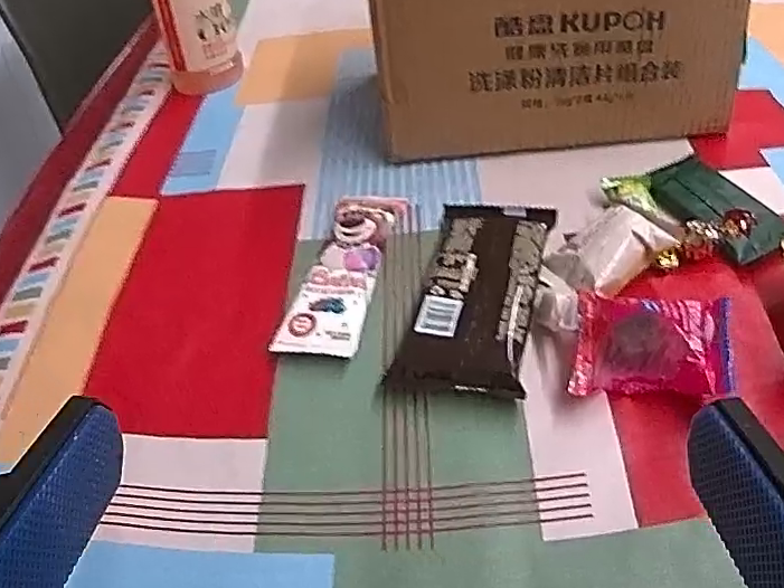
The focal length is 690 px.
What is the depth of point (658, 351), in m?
0.274
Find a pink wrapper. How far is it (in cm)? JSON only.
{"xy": [646, 344], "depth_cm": 27.7}
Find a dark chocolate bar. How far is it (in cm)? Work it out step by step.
Pixel: (468, 304)
Endpoints: (420, 291), (533, 310)
Apparent size = sqrt((533 - 420)^2 + (310 - 291)^2) = 115 px
Real size ≈ 5.4 cm
Distance = focal length * real size / apparent size = 690 * 5.4 / 115 = 32.4 cm
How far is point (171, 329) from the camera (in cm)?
33.7
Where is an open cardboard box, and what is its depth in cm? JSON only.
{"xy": [557, 20], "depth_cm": 37.4}
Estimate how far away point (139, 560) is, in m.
0.235
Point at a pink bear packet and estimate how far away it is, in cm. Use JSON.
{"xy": [342, 275], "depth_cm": 34.5}
